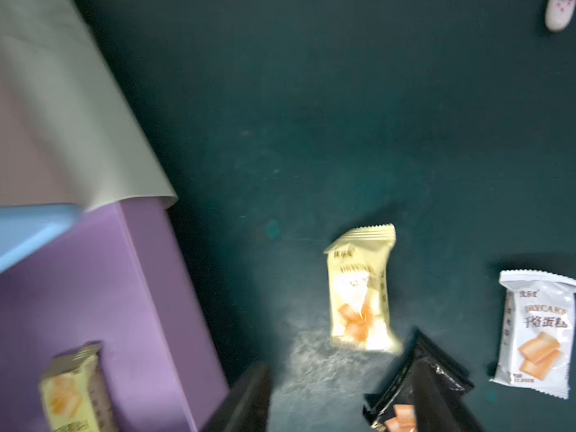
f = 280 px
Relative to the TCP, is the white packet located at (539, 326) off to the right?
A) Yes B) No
A
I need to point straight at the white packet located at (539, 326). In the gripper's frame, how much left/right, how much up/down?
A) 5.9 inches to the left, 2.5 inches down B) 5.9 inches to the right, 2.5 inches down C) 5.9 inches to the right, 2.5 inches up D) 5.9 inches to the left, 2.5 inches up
B
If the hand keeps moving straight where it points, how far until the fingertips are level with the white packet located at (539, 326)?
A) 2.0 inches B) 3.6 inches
B
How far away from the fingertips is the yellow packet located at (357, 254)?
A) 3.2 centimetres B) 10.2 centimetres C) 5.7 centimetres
B
